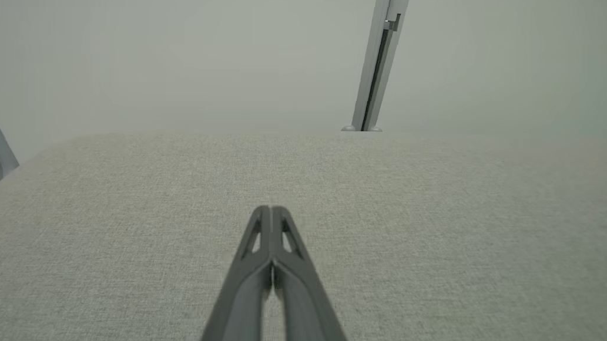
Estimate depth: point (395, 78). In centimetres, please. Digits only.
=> 74.7
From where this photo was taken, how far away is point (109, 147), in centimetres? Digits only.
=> 37.2
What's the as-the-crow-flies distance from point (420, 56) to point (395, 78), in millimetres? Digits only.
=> 70
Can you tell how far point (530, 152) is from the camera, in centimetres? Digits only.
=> 43.1
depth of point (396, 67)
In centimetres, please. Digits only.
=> 73.3
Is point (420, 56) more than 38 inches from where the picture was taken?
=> Nope
